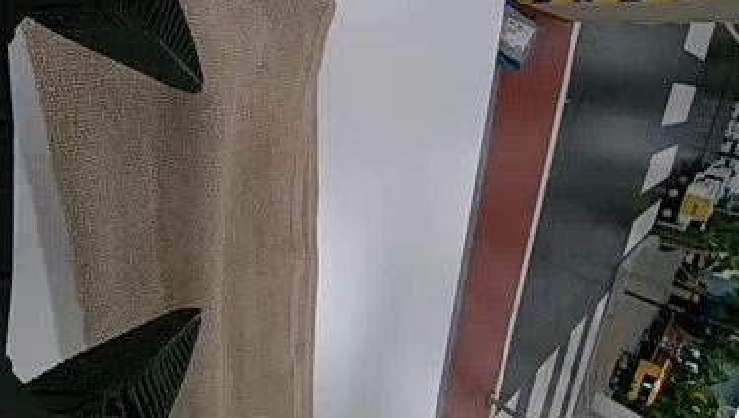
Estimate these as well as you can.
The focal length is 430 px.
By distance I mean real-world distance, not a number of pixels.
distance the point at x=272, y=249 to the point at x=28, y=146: 6.0 inches
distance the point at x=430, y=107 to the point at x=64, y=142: 11.8 inches
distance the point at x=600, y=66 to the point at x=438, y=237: 131.0 inches
